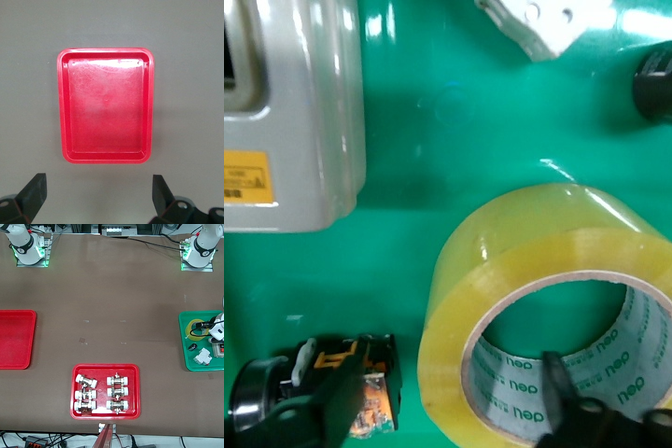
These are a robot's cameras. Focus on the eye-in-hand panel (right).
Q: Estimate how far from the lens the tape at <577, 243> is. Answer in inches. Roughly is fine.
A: Estimated at 4 inches.
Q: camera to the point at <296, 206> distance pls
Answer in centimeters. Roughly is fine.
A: Its depth is about 10 centimeters.
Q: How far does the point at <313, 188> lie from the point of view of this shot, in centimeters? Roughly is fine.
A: I'd estimate 10 centimeters.
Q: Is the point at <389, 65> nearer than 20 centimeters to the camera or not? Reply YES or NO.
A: YES
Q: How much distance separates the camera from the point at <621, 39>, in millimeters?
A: Around 125 millimeters.
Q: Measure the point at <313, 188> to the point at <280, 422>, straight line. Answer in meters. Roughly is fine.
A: I'd say 0.07 meters.
